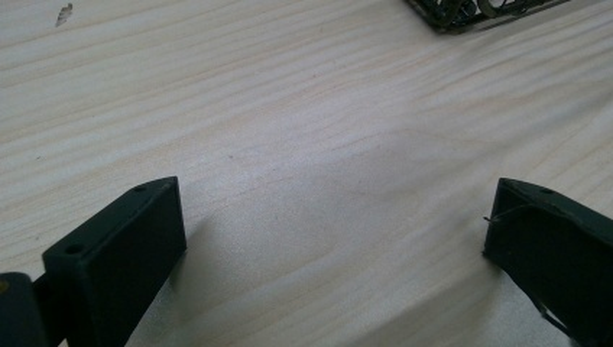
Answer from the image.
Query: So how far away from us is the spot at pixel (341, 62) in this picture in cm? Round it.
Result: 13 cm
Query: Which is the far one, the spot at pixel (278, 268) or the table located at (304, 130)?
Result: the table located at (304, 130)
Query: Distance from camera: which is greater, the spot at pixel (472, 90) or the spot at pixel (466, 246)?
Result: the spot at pixel (472, 90)
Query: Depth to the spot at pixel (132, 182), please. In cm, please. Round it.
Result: 11 cm
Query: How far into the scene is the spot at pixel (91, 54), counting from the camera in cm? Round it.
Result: 14 cm
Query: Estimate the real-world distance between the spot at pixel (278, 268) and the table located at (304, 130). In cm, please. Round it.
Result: 5 cm
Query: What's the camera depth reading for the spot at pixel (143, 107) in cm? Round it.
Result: 12 cm
